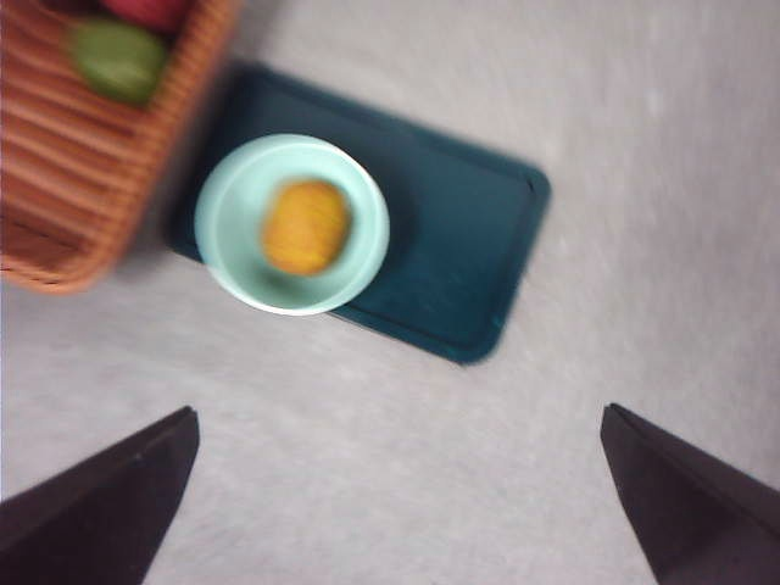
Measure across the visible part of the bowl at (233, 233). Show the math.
Real size ~ 12.4 cm
Edges: (291, 134), (291, 315)
Size in the image = 315 - 134 = 181 px
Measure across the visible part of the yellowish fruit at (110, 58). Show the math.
Real size ~ 6.8 cm
Edges: (69, 46), (160, 73)
Size in the image = sqrt((160 - 69)**2 + (73 - 46)**2) = 95 px
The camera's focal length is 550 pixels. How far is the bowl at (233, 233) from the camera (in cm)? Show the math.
Depth = focal length * real size / size in the image = 550 * 12.4 / 181 = 37.7 cm
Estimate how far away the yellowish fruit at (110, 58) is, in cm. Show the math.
Depth = focal length * real size / size in the image = 550 * 6.8 / 95 = 39.4 cm
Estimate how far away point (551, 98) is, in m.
0.438
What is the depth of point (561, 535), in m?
0.385
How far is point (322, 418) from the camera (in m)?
0.401
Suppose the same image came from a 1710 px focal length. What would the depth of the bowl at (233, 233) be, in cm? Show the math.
Depth = focal length * real size / size in the image = 1710 * 12.4 / 181 = 117.1 cm
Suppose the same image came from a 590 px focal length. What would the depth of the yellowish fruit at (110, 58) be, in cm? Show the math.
Depth = focal length * real size / size in the image = 590 * 6.8 / 95 = 42.2 cm
